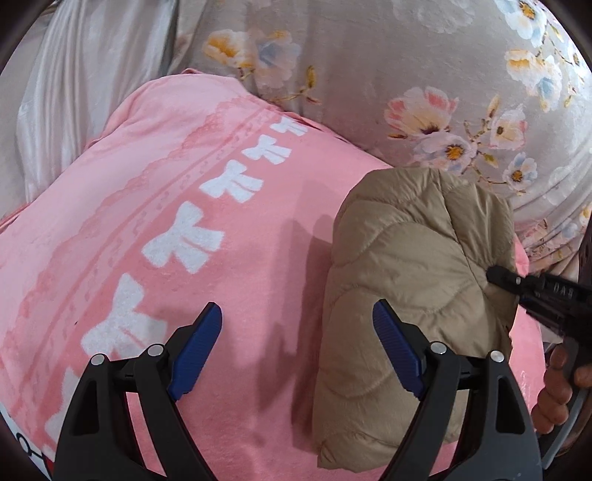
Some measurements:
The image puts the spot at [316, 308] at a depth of 292 millimetres.
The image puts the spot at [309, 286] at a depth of 311 millimetres.
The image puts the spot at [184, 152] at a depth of 413 millimetres.
